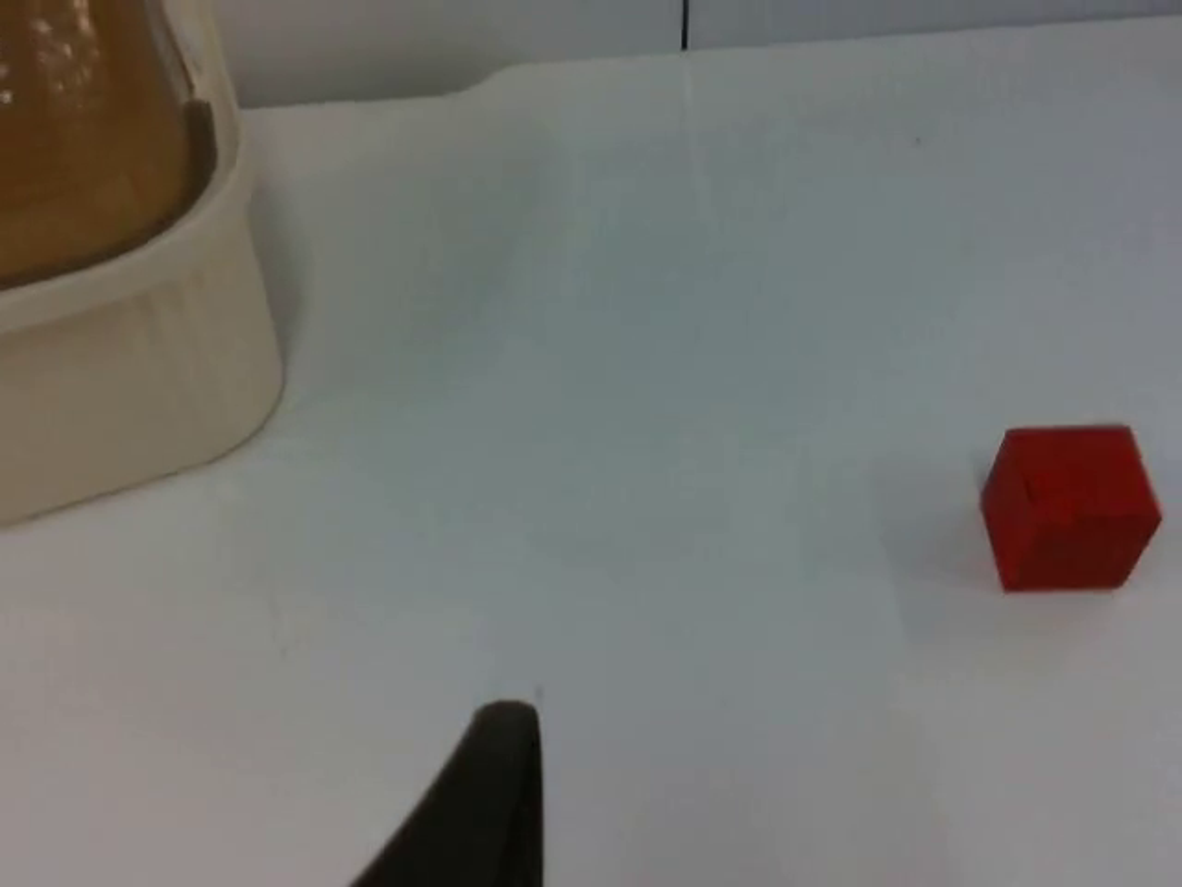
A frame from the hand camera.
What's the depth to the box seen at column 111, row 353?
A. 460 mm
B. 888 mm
A.
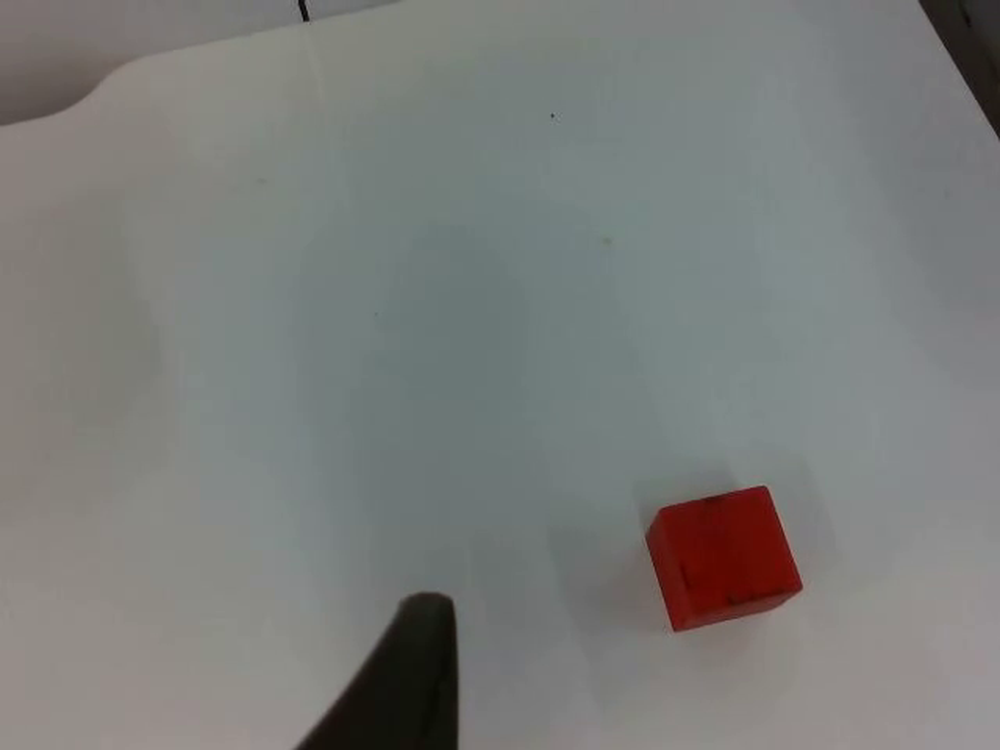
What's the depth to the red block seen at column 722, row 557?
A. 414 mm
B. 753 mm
A.
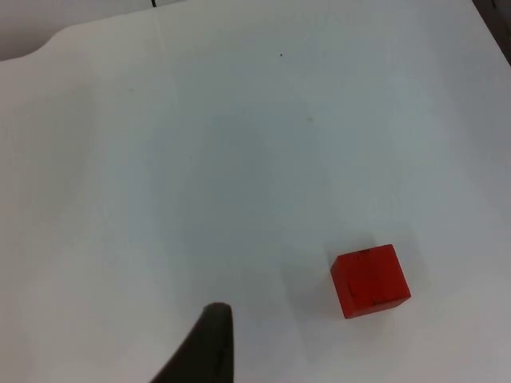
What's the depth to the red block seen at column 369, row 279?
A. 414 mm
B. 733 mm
A.
